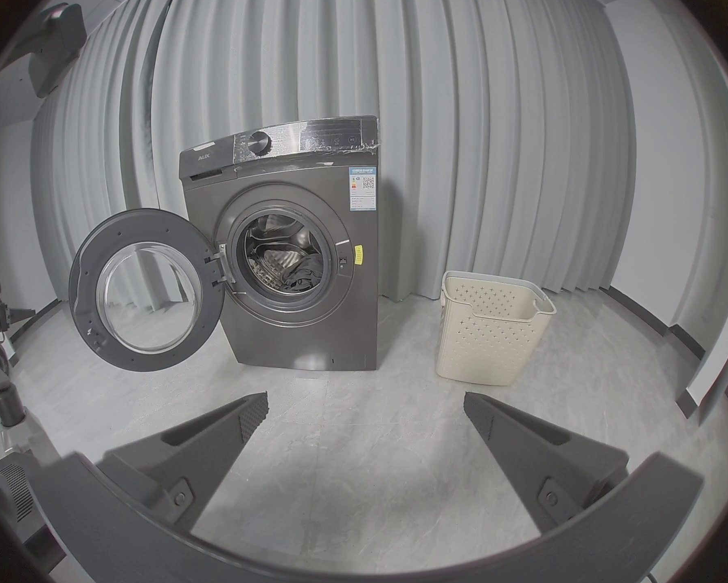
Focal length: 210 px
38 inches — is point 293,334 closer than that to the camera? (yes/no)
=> yes
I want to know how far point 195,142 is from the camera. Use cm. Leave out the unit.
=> 82.6
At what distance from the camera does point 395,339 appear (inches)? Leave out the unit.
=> 38.7
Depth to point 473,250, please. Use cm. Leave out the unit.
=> 115.0
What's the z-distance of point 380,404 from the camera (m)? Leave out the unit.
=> 0.674
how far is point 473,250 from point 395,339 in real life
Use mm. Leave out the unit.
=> 696
